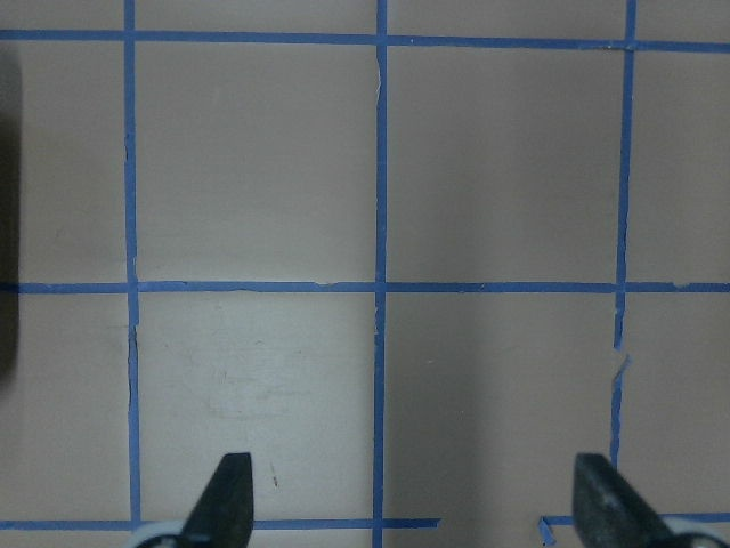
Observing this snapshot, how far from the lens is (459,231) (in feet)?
1.720

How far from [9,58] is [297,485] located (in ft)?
1.632

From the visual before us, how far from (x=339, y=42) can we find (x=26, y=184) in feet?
1.082

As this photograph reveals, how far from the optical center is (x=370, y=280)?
0.524 m

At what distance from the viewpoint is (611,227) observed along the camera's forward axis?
529 millimetres

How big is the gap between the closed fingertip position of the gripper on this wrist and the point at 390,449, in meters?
0.391

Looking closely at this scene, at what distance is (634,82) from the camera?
0.522m

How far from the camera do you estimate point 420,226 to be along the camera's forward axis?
1.715ft

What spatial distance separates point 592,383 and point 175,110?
1.619ft

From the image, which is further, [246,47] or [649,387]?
[649,387]

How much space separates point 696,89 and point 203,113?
48.6 cm

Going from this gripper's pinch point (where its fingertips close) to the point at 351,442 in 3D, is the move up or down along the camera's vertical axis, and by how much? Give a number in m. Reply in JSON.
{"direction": "down", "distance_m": 0.110}

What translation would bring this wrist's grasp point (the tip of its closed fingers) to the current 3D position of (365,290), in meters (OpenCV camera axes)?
(-0.015, -0.043, 0.364)

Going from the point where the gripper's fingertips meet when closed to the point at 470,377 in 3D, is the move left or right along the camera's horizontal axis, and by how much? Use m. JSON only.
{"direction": "right", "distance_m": 0.091}

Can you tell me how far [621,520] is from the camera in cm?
11.7

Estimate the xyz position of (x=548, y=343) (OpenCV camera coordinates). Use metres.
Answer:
(0.181, 0.067, 0.534)

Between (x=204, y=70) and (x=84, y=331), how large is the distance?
0.279 m

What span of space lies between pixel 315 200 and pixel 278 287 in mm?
92

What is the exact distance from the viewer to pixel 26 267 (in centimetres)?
51.1

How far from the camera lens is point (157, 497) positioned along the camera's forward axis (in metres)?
0.528

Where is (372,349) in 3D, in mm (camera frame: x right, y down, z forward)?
(4, 74, 528)

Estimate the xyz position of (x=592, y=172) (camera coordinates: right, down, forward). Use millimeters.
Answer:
(223, -102, 525)

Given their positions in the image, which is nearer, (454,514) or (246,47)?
(246,47)

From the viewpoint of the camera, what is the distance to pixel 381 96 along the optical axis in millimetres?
514
